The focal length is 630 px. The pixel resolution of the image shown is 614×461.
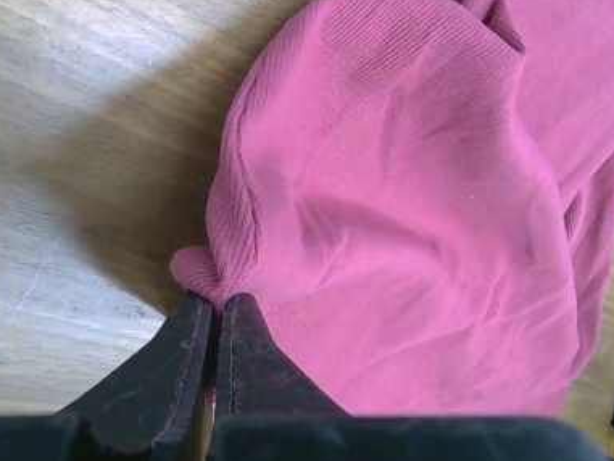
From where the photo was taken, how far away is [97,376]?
0.692ft

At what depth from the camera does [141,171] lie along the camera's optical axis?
19.9cm

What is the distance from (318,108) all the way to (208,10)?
50 mm

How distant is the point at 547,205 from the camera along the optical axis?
0.31 meters

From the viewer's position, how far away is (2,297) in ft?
0.59

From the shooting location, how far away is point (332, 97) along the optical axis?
8.81 inches

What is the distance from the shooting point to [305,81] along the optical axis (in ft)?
0.69

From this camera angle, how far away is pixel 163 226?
0.689 ft

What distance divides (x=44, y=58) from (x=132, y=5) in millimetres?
31

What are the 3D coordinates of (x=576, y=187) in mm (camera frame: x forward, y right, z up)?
(341, 139, 22)

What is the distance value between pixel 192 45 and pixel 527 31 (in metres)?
0.15

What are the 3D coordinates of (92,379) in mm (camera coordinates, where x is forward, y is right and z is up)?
(210, -74, -51)

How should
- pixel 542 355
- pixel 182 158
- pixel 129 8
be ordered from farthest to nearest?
pixel 542 355
pixel 182 158
pixel 129 8

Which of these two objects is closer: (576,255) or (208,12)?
(208,12)

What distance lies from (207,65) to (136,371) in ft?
0.44

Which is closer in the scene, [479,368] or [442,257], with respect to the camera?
[442,257]

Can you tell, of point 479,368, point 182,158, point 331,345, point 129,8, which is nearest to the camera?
point 129,8

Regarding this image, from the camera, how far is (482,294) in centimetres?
32.2

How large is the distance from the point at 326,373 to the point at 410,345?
5.3cm

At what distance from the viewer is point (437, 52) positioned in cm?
23.5

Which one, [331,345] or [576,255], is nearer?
[331,345]

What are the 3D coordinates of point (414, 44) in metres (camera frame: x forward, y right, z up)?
(0.228, 0.038, 0.066)

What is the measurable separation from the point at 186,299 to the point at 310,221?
103 millimetres
